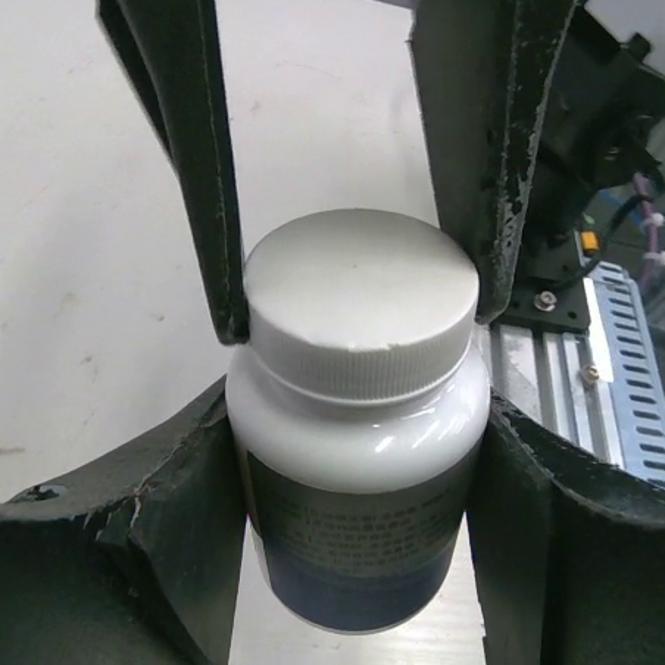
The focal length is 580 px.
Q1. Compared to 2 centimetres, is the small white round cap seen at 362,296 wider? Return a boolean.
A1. True

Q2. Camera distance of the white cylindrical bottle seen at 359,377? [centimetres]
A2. About 9 centimetres.

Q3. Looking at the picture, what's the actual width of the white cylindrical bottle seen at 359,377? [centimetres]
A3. About 5 centimetres.

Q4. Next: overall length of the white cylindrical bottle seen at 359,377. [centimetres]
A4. About 9 centimetres.

